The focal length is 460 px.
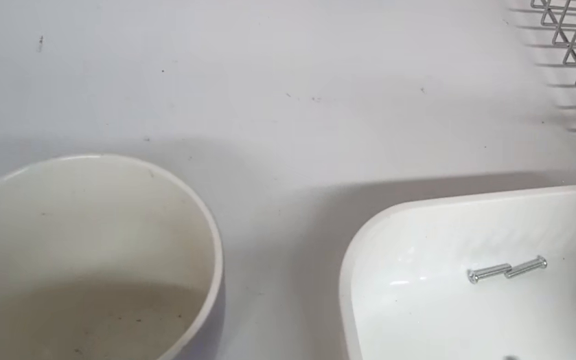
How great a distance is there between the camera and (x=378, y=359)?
251 mm

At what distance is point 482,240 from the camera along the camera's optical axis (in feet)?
0.866

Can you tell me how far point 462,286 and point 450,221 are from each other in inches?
2.13

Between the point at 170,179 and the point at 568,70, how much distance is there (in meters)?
0.407

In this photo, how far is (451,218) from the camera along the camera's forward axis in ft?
0.808

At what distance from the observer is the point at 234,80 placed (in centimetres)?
36.5

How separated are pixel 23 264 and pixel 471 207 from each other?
0.200m

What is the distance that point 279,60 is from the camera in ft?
1.251

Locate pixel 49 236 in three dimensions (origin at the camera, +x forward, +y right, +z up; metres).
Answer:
(0.206, -0.086, -0.021)

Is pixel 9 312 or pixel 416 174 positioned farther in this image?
pixel 416 174

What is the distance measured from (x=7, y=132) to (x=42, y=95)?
3.1 centimetres

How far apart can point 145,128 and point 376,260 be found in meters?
0.174

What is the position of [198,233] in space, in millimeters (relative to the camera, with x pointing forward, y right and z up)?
(190, -31, -19)

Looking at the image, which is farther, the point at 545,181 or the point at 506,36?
the point at 506,36

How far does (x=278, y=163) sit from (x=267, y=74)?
0.260 ft

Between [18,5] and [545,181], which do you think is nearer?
[545,181]

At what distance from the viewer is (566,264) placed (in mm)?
287

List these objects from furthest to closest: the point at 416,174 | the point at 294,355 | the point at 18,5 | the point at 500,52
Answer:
the point at 500,52 > the point at 18,5 > the point at 416,174 > the point at 294,355

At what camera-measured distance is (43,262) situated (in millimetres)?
212

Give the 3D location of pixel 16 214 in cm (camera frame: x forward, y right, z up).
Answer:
(19.1, -8.8, -1.2)

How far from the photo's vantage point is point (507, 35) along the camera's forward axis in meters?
0.435

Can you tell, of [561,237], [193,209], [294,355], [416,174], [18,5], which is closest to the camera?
[193,209]

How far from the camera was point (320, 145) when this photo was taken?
338 mm
